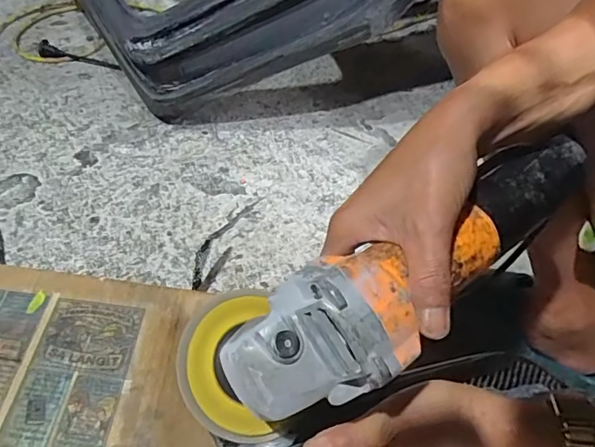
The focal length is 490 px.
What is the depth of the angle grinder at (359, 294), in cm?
29.7
